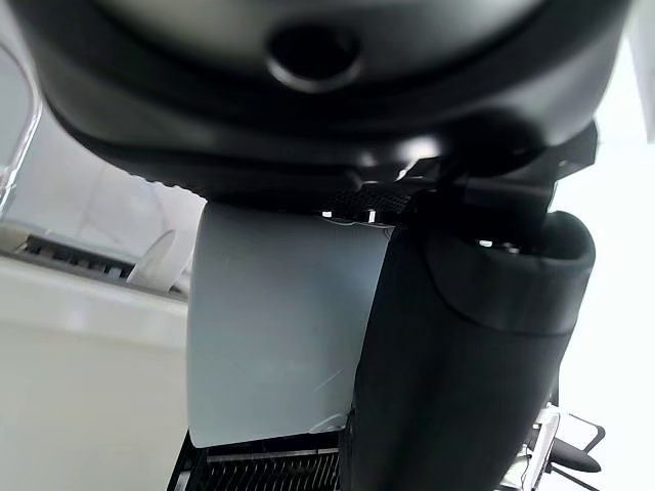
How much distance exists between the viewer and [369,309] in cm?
9.0

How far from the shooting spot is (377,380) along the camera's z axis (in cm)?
7.7

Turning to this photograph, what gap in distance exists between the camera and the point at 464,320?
60 mm

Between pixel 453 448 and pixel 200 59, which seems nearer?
pixel 200 59

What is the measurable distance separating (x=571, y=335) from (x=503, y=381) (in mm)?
17

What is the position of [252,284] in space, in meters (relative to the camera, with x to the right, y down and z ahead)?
(-0.025, 0.007, 0.086)

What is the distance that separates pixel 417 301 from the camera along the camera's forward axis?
0.211ft

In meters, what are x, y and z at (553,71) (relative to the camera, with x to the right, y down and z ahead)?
(0.030, -0.027, 0.043)

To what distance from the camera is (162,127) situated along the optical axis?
4.9cm

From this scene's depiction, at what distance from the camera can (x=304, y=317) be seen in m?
0.088

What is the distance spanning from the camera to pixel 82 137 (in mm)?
55

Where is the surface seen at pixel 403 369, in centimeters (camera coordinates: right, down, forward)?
(1.4, 2.5, 7.0)

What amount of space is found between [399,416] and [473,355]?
0.081 ft

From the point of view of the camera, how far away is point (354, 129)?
0.050 metres

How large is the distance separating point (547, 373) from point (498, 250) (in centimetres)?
2.9

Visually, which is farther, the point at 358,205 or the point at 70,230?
the point at 70,230

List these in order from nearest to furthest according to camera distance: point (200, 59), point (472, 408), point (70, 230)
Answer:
point (200, 59) → point (472, 408) → point (70, 230)

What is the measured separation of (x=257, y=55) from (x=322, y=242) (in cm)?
5.4

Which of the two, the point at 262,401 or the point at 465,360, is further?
the point at 262,401

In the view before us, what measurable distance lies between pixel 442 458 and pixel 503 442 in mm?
14

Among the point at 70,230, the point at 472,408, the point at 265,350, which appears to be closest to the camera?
the point at 472,408

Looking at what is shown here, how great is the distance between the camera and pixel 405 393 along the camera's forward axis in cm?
7.0
